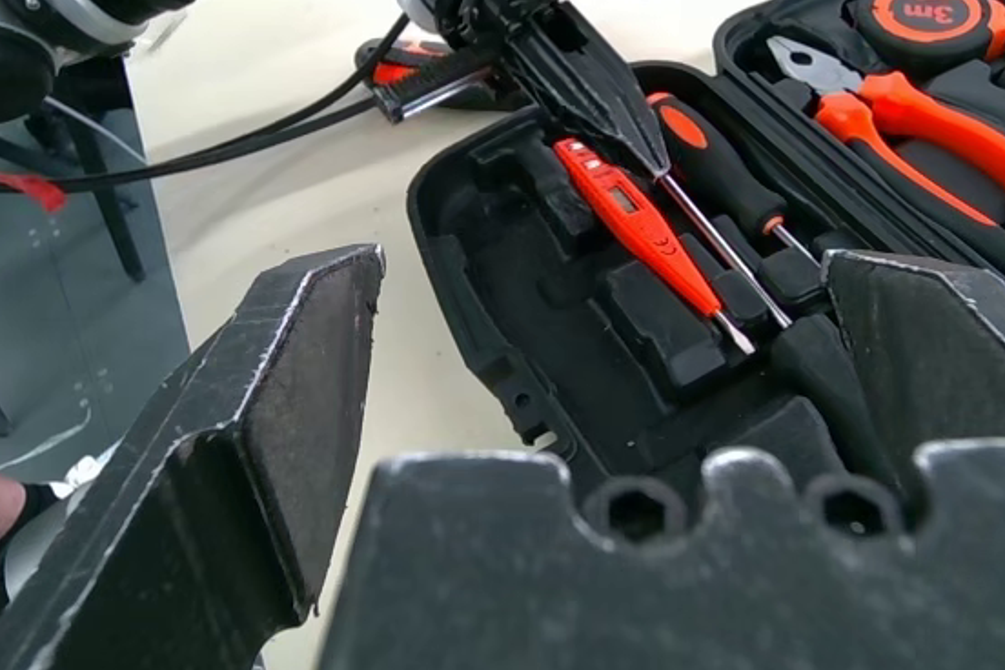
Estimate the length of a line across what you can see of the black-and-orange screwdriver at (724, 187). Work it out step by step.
Real span: about 1.9 cm
Edges: (710, 201), (746, 167)
Span in the image = sqrt((746 - 710)^2 + (201 - 167)^2) = 50 px
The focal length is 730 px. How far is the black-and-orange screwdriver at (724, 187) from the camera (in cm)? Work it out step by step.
Depth = focal length * real span / span in the image = 730 * 1.9 / 50 = 27.7 cm
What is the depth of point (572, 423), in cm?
21.8
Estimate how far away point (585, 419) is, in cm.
23.8
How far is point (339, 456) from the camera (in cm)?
8.0
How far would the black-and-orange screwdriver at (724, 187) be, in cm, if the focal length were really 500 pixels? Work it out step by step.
Depth = focal length * real span / span in the image = 500 * 1.9 / 50 = 19.0 cm
